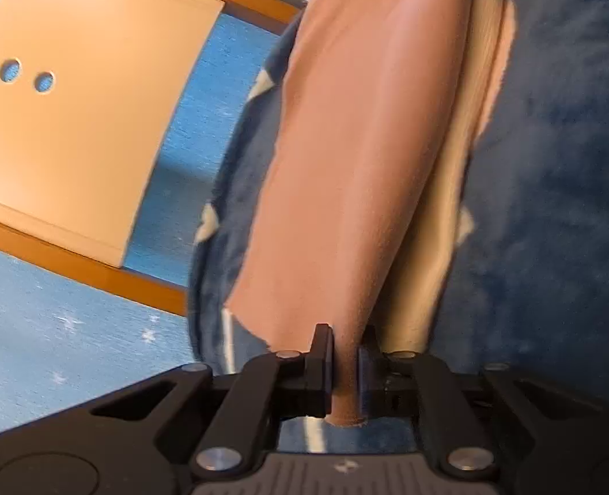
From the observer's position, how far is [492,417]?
79 millimetres

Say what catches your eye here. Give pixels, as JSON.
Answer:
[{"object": "pink cloth", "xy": [354, 151]}]

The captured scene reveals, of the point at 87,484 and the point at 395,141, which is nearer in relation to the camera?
the point at 87,484

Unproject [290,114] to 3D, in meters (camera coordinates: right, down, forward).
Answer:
(-0.011, -0.092, 0.291)

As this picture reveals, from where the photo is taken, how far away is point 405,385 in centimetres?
9.7

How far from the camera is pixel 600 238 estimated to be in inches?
3.88

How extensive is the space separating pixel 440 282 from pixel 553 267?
0.154ft

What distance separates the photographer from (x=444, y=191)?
0.152 meters

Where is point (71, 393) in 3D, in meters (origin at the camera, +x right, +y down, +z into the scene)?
(-0.281, 0.174, 0.439)

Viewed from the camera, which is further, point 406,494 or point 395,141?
point 395,141

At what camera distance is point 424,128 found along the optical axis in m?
0.146

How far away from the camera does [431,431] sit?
0.219 ft

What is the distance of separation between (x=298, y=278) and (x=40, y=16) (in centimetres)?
45.5

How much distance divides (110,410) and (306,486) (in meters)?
0.044

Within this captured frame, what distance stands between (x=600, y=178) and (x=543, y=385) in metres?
0.065

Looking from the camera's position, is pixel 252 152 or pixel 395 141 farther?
pixel 252 152

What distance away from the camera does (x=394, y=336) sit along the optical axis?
15.2 cm

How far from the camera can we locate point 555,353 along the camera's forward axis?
101 millimetres
